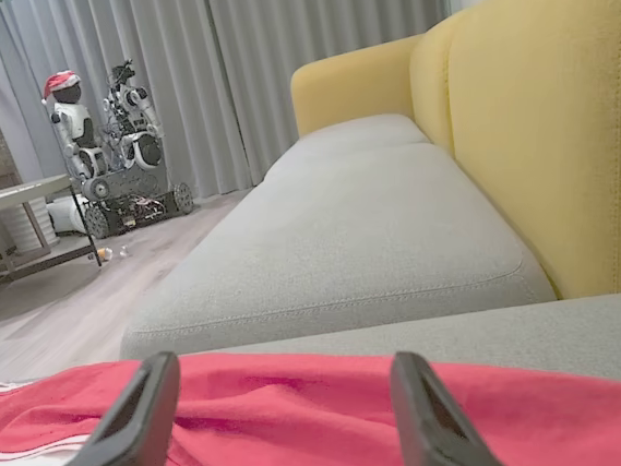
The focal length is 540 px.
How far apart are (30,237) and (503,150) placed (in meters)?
3.195

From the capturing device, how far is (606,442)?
0.239m

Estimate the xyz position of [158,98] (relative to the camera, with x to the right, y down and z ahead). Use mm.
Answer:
(-1059, -920, 3884)

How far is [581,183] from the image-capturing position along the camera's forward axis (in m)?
0.583

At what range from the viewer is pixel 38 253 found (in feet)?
10.622

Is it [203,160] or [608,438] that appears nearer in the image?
[608,438]

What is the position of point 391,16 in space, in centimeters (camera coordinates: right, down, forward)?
(49.5, -132.7, 365.2)

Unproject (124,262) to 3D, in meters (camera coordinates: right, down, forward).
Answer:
(-0.900, 0.141, 2.576)

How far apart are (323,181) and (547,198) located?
61.7 cm

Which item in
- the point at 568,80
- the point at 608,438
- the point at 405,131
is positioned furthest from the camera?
the point at 405,131

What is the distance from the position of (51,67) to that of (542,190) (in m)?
3.986

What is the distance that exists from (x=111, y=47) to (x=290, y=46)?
1226mm

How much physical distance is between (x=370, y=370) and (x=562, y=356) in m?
0.136

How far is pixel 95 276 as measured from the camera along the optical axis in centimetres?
244.1

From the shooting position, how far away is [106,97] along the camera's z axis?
3.923 m

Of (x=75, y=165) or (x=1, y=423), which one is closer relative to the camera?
(x=1, y=423)

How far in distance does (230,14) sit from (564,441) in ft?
12.583

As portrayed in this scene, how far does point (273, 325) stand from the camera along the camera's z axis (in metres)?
0.648

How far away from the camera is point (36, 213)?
3371 mm

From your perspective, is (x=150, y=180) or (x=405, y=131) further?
(x=150, y=180)

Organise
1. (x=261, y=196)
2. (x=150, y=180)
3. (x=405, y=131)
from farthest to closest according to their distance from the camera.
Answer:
(x=150, y=180) → (x=405, y=131) → (x=261, y=196)

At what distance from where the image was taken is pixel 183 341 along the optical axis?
66.1 cm

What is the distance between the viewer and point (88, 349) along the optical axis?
5.163 ft
